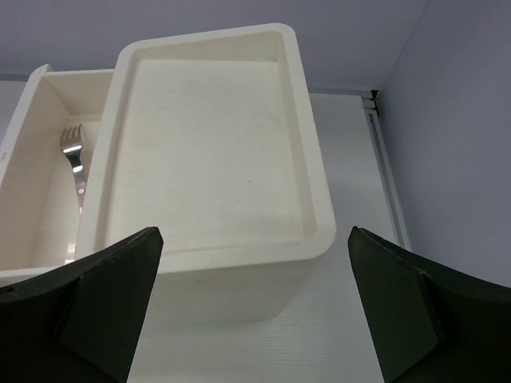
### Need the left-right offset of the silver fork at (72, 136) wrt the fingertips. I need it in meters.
left: 0.217 meters

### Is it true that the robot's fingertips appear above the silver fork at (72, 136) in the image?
no

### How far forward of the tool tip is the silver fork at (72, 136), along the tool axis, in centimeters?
about 21.0 centimeters

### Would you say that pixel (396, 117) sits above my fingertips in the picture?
yes

